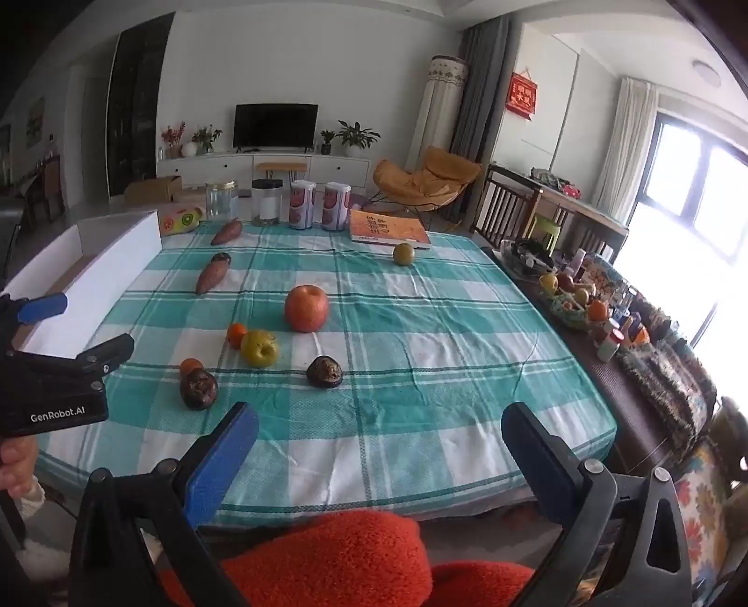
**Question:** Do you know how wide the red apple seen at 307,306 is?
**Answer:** 6.3 centimetres

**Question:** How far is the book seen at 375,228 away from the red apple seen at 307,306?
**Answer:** 40.2 centimetres

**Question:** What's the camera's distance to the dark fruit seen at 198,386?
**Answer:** 27.4 centimetres

